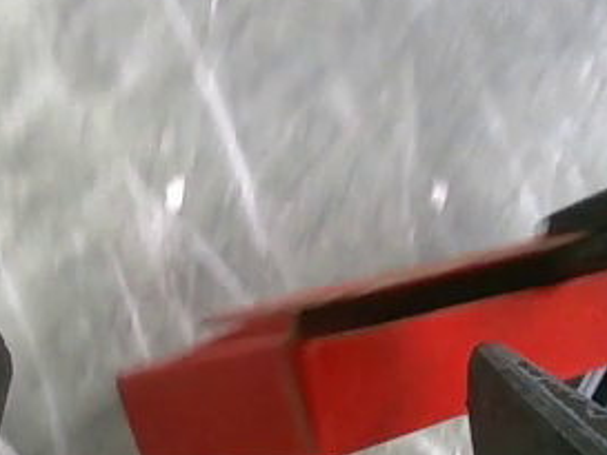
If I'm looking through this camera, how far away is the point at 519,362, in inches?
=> About 5.1 in from the camera.
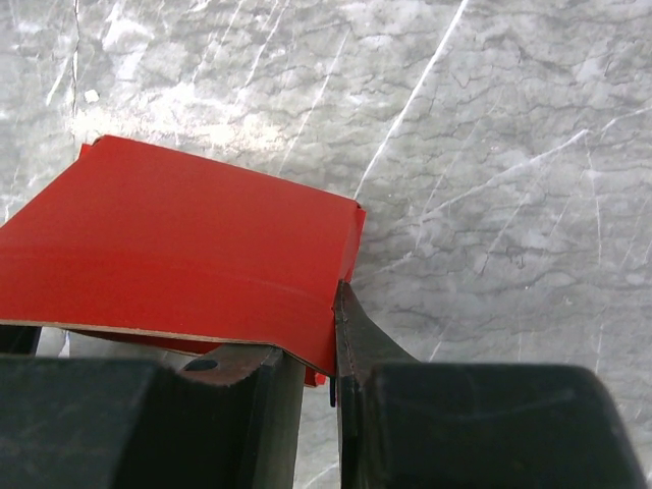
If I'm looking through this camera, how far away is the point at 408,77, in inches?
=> About 7.7 in from the camera.
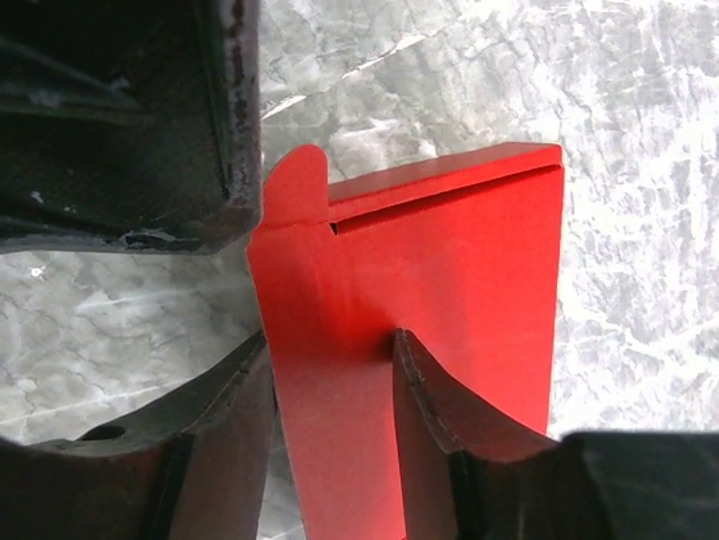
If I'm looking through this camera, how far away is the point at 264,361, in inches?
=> About 4.8 in from the camera.
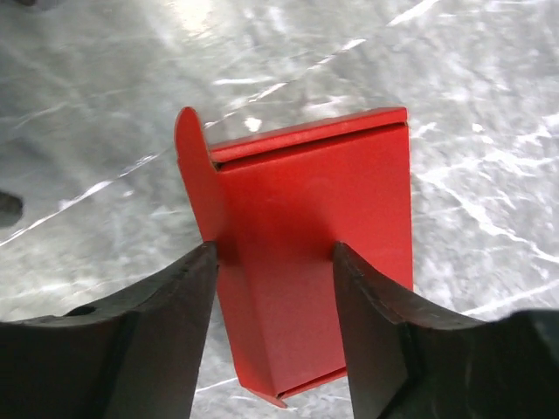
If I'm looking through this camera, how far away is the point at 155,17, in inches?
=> About 5.0 in from the camera.
